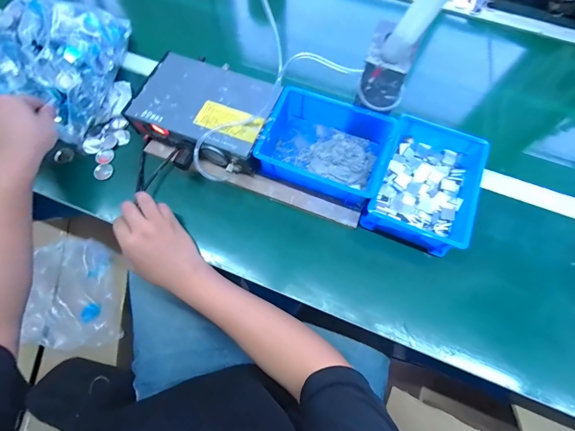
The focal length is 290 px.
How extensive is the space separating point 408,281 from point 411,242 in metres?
0.064

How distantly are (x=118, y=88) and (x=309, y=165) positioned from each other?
0.401m

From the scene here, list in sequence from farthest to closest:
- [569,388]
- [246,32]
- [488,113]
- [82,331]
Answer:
[246,32] → [488,113] → [82,331] → [569,388]

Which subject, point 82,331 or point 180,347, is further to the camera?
point 82,331

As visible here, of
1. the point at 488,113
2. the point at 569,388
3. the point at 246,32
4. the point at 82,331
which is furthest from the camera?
the point at 246,32

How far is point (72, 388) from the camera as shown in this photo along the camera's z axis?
0.600 meters

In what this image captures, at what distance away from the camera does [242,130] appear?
1.502 feet

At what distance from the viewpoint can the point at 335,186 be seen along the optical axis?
43.8 cm

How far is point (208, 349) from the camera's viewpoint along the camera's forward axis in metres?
0.536

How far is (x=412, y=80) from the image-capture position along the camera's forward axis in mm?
936

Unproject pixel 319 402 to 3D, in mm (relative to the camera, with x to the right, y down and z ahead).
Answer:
(37, 218, 332)

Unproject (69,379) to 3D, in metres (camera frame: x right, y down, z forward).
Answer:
(-0.473, 0.356, 0.620)

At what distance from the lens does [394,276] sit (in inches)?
18.00

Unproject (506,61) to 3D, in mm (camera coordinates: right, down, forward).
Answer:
(604, -426, 788)

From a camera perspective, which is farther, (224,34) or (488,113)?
(224,34)

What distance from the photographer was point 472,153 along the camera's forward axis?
0.477 meters

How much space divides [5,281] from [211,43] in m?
2.143

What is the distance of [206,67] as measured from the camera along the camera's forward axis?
501 mm

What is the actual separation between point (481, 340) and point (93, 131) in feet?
2.458

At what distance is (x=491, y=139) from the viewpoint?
94.4cm

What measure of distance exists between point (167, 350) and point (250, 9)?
6.336 feet
